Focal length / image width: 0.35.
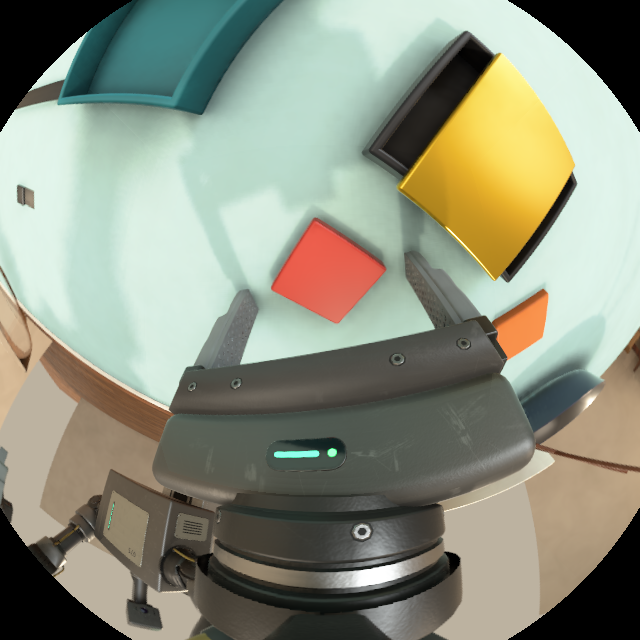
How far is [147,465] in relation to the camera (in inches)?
103.12

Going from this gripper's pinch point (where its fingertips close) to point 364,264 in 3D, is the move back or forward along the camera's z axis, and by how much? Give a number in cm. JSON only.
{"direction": "back", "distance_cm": 1.9}

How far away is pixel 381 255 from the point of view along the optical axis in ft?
0.450

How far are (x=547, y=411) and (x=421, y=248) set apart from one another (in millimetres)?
359

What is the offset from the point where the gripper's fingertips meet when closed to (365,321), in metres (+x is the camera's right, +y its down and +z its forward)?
(0.031, 0.027, 0.022)

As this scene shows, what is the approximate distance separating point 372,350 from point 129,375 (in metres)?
0.362

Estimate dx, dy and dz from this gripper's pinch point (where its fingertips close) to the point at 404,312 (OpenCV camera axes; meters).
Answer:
(0.062, 0.020, 0.015)

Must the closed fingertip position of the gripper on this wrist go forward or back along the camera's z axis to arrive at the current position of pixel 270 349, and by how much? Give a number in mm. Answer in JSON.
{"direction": "forward", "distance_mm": 43}

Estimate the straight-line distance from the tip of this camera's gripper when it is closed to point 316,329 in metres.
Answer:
0.044

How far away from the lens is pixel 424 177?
0.262 feet

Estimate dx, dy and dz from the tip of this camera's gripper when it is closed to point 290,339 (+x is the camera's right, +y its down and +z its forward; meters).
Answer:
(-0.029, 0.043, 0.035)

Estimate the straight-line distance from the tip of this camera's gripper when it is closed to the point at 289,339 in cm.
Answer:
6.3

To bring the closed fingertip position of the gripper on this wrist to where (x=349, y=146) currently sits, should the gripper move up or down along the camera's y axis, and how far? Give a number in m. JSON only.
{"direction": "up", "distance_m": 0.068}

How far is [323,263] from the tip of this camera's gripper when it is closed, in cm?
2.1

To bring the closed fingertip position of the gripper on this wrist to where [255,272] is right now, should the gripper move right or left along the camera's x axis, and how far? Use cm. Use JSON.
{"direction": "left", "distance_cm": 4.8}

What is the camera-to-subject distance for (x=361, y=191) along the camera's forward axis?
4.41 inches

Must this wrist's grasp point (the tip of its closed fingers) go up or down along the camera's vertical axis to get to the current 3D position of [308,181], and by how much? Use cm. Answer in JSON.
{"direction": "up", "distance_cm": 5.2}

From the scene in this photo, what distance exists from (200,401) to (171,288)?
13.1cm

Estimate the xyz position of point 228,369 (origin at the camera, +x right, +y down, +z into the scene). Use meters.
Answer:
(-0.032, 0.018, 0.074)

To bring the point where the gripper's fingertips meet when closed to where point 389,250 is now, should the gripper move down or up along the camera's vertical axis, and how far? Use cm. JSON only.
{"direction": "up", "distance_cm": 1.9}
